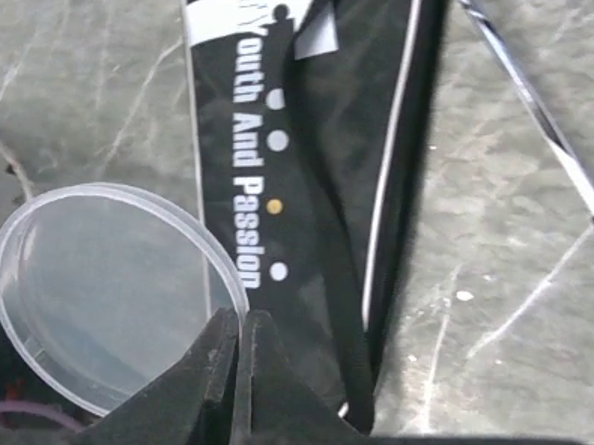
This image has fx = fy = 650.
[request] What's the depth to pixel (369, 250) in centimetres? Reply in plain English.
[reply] Pixel (369, 250) sits about 35.6cm away.
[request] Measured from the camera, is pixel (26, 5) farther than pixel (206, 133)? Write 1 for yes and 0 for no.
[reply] 1
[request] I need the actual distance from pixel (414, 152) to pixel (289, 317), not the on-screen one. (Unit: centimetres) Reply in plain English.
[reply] They're about 11.9cm apart.
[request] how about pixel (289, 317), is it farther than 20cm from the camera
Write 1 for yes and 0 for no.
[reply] 1
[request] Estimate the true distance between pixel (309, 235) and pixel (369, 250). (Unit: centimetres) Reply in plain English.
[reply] I get 4.1cm.
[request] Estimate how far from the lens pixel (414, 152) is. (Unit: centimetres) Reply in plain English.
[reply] Approximately 36.1cm.
